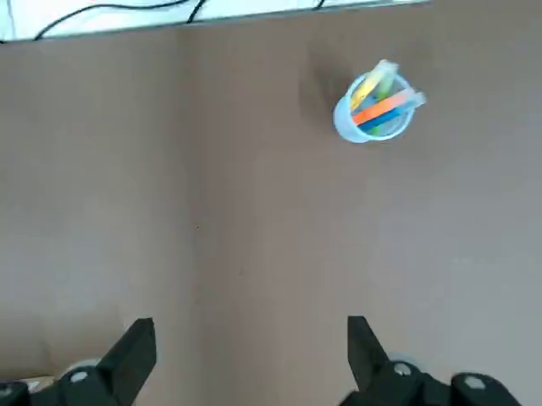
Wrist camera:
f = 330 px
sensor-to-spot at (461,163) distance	20.7 in
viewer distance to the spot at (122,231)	21.2 in
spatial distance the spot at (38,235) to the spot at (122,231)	5.6 in
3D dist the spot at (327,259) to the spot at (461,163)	10.4 in
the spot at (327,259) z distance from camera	21.4 in
